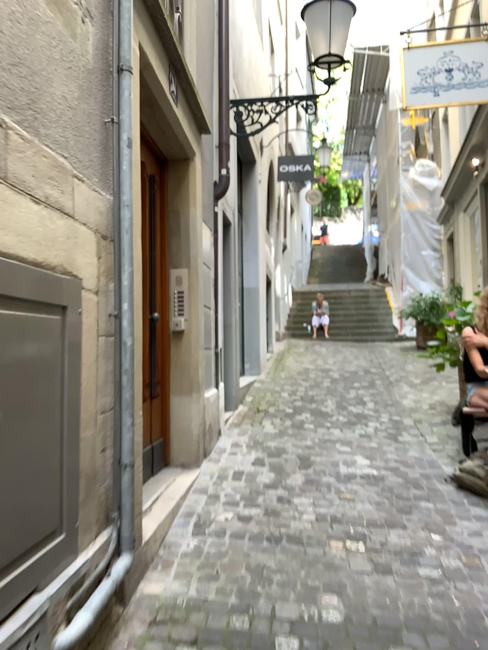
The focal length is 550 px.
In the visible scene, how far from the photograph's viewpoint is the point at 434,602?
219 centimetres

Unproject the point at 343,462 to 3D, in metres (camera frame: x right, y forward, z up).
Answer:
(0.70, 3.90, -0.99)

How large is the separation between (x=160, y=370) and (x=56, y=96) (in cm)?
209

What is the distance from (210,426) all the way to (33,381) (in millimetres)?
2996

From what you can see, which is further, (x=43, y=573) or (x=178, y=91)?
(x=178, y=91)

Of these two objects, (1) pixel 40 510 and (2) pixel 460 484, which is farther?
(2) pixel 460 484

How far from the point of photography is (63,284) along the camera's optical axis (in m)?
1.63

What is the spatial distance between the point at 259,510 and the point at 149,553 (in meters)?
0.75

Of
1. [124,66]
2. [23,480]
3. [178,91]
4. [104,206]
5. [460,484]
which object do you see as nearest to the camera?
[23,480]

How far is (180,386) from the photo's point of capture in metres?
3.64

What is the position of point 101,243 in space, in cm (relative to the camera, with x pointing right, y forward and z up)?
(-50, 194, 28)

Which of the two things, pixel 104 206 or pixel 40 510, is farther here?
pixel 104 206

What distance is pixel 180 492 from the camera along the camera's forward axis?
3.21 meters

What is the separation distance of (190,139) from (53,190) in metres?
2.11

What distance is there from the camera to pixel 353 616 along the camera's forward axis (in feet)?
6.82

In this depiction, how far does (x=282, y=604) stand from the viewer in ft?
7.05

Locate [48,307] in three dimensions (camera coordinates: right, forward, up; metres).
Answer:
(-0.55, 1.54, 0.04)

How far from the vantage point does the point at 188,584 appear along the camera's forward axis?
2275 mm

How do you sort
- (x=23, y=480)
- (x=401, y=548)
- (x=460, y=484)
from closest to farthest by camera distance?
(x=23, y=480), (x=401, y=548), (x=460, y=484)

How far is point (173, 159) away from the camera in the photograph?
3.59m

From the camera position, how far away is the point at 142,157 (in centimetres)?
301

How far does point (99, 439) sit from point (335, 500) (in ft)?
5.82

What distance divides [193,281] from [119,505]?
6.73 feet
